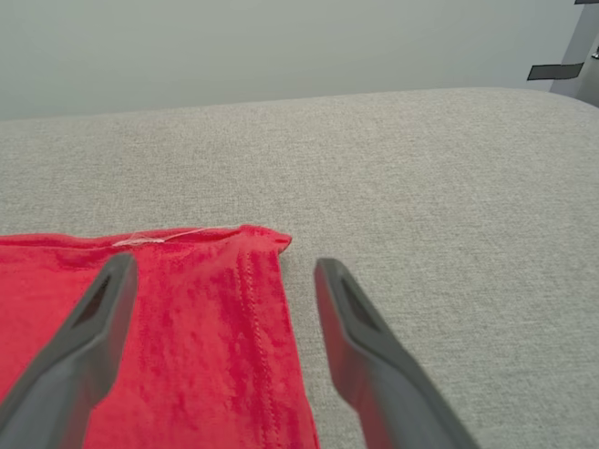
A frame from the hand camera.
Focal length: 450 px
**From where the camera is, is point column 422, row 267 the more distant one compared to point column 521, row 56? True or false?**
false

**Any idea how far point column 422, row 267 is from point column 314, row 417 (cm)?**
9.7

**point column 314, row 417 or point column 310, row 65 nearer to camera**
point column 314, row 417

